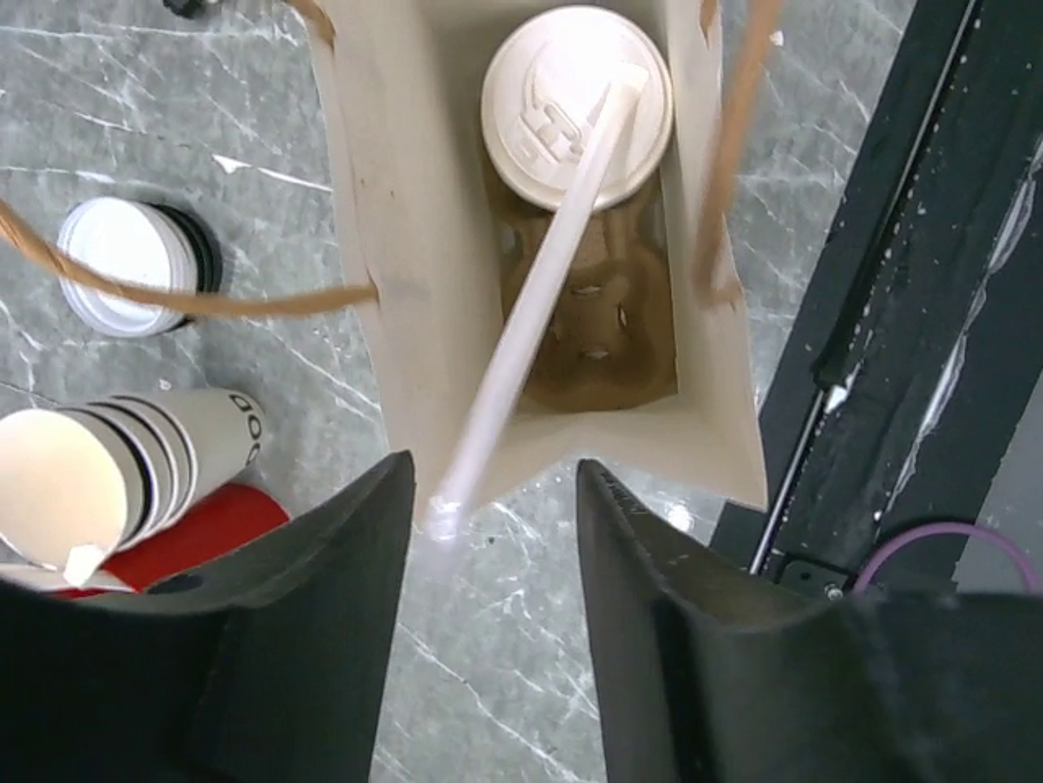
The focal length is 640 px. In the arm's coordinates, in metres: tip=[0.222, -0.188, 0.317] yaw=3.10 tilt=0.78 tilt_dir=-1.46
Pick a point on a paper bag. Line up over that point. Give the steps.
Paper bag: at (400, 72)
Where the gripper would land: (573, 375)
Gap right in the image ~ -0.058 m
Gap up in the image ~ 0.130 m
Image right, in the arm's axes = (cos(yaw), sin(yaw)) = (cos(3.10), sin(3.10)) = (-0.999, 0.042)
Image up, in the arm's axes = (-sin(yaw), cos(yaw)) = (-0.042, -0.999)
Move = gap right * image right + gap up * image up = -0.058 * (-0.999, 0.042) + 0.130 * (-0.042, -0.999) = (0.052, -0.132) m
Goal = tip + move = (0.222, -0.188) + (0.052, -0.132) = (0.274, -0.320) m
Length of the move = sqrt(0.052**2 + (-0.132)**2) = 0.142 m
Lined up before the move (within 0.02 m)? 0.142 >= 0.02, so no
